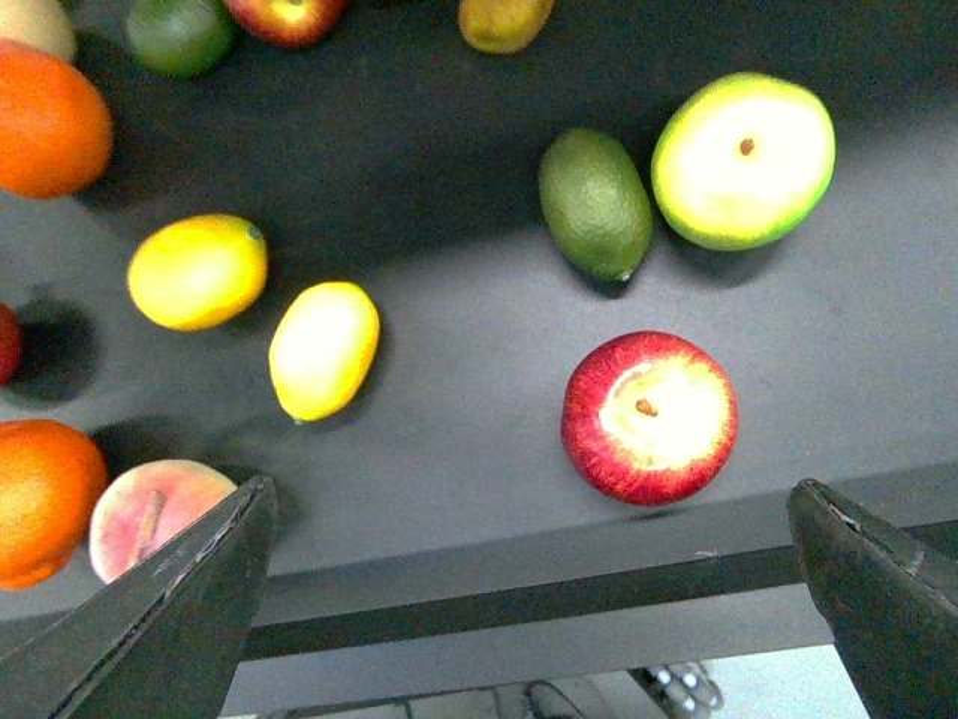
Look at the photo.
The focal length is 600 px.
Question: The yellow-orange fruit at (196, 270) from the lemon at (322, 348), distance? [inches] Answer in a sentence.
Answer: Going straight from the yellow-orange fruit at (196, 270) to the lemon at (322, 348) covers 3.8 in.

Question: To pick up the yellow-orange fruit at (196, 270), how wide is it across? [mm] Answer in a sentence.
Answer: Measured across, the yellow-orange fruit at (196, 270) comes to 85 mm.

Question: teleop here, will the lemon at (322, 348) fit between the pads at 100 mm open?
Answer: yes

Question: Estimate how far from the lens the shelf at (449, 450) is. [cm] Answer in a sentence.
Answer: Along the camera's viewing axis, the shelf at (449, 450) is 34.9 cm out.

